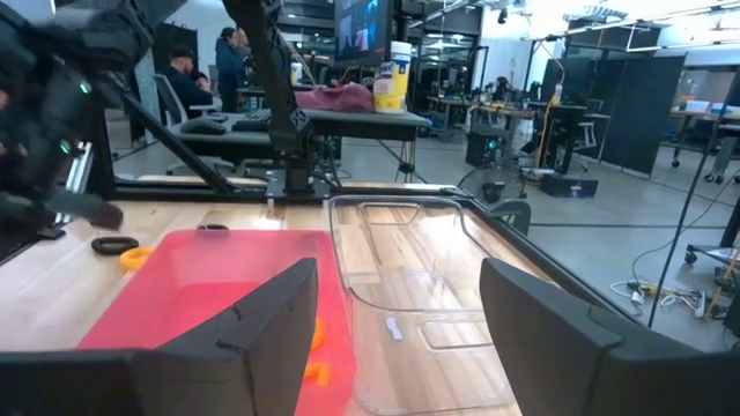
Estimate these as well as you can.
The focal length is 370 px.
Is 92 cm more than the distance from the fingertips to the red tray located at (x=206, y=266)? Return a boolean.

True

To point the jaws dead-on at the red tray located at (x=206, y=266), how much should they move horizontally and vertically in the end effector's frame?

Left by 20.2 cm, then down by 16.3 cm

